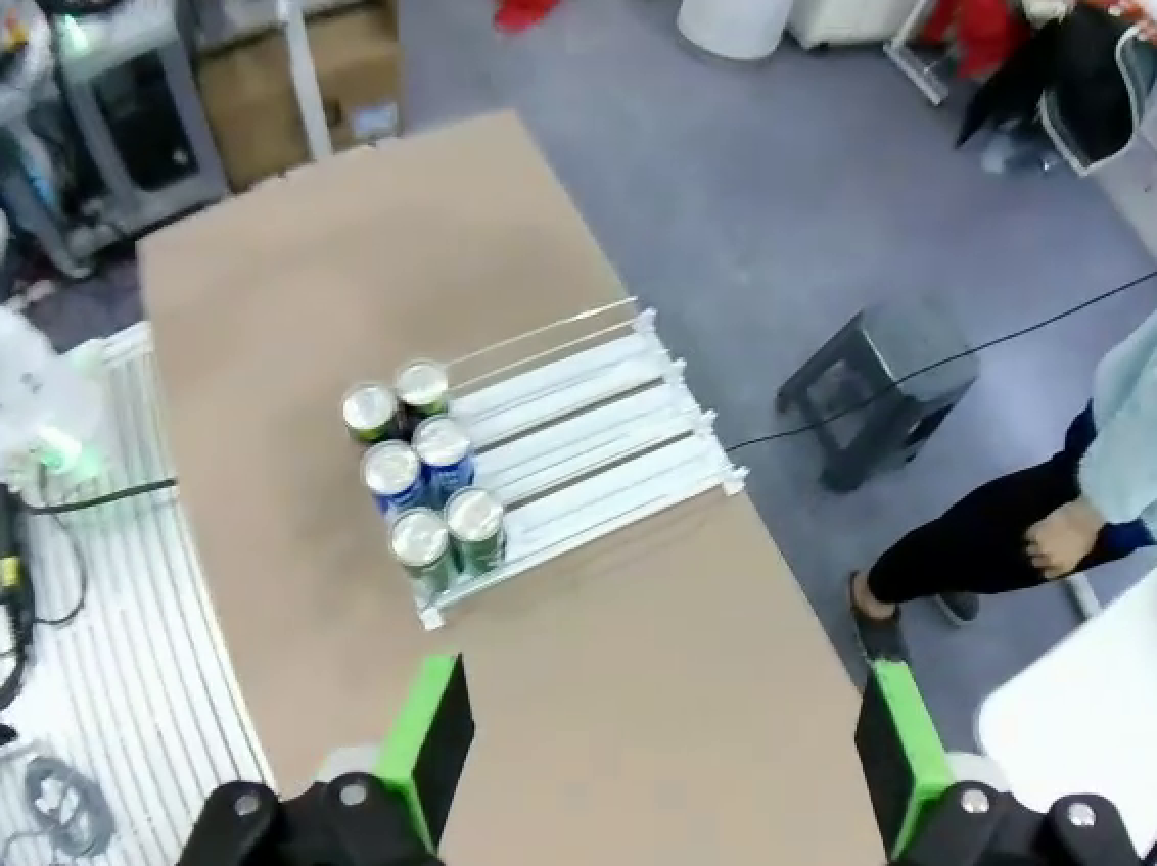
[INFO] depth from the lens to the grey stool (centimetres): 157
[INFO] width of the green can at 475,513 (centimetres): 5
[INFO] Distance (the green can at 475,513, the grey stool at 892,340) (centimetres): 121
